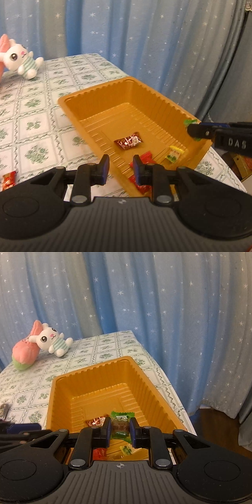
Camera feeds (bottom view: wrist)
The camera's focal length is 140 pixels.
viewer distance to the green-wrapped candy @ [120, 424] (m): 0.13
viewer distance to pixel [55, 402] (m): 0.28
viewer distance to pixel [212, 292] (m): 0.58
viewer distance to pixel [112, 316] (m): 0.78
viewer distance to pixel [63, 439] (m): 0.07
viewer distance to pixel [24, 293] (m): 0.68
